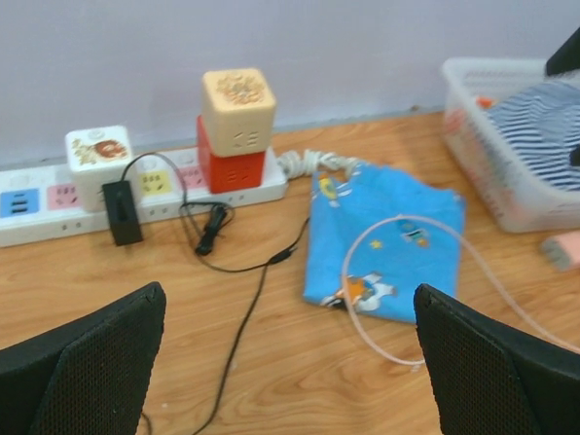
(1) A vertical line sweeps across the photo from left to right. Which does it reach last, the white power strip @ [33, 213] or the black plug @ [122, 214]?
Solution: the black plug
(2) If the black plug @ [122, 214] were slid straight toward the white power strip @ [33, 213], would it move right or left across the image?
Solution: left
